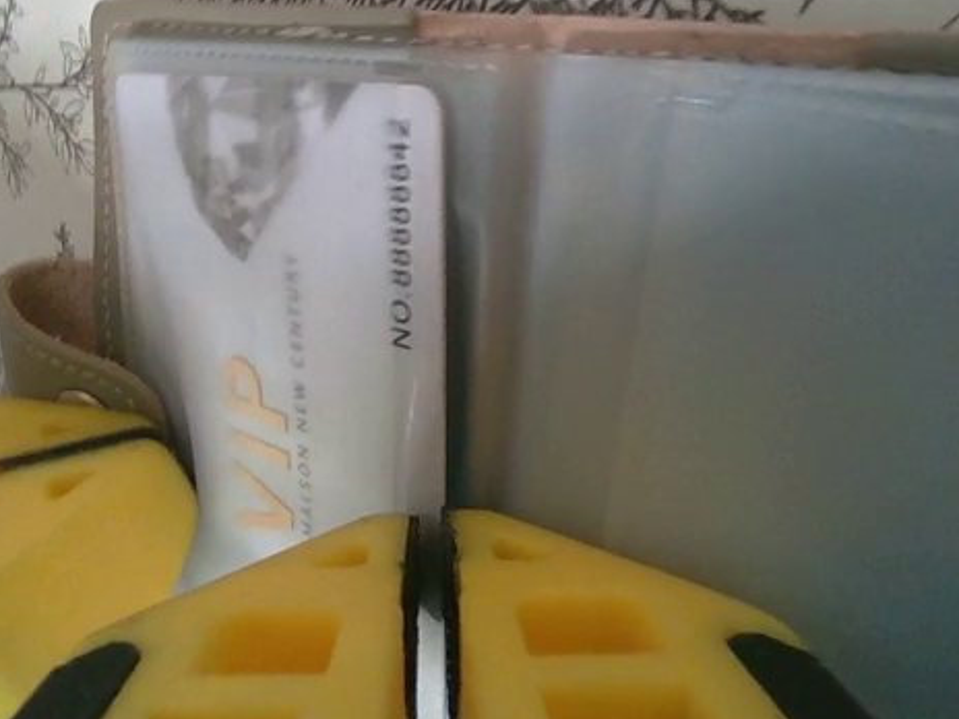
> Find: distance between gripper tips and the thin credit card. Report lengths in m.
From the fingertips, the distance to the thin credit card comes to 0.044 meters.
